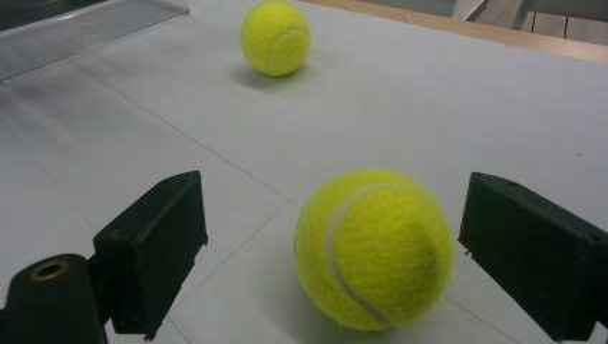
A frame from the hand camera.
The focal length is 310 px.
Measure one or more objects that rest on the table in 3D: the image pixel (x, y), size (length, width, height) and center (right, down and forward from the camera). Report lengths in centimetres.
yellow tennis ball: [374, 248], [5.8, 5.2, 6.5], [2.7, 3.9, 13.3] cm

